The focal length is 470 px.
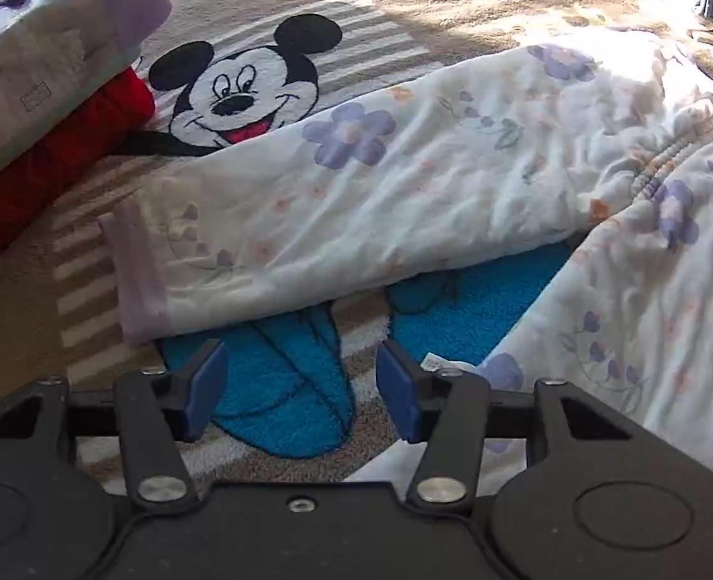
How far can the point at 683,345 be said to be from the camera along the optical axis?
0.623ft

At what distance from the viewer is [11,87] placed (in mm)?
180

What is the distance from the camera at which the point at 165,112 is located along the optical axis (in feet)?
1.043

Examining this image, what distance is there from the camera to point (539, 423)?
8.5cm

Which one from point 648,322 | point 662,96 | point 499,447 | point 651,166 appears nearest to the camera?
point 499,447

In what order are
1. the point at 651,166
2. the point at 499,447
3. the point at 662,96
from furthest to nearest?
the point at 662,96 → the point at 651,166 → the point at 499,447

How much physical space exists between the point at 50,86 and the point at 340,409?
0.225 meters

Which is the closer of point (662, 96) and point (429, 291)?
point (429, 291)

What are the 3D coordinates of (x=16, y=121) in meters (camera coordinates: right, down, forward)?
(-0.180, -0.087, 0.193)

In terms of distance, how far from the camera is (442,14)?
363mm

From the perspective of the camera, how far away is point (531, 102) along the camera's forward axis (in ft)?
0.898

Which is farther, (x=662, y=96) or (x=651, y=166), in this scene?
(x=662, y=96)

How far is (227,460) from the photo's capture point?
0.638ft

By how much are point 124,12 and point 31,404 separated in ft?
0.759

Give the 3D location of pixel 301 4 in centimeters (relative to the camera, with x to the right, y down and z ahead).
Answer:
(-4.6, -26.4, 38.1)

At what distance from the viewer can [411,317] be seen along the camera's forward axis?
226mm

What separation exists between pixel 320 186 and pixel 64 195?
186 mm

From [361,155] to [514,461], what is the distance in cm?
17.8

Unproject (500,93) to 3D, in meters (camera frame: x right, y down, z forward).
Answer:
(0.096, -0.124, 0.277)

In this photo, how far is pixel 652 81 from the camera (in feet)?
0.932

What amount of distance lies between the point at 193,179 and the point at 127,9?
110 millimetres

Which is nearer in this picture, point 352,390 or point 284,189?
point 352,390
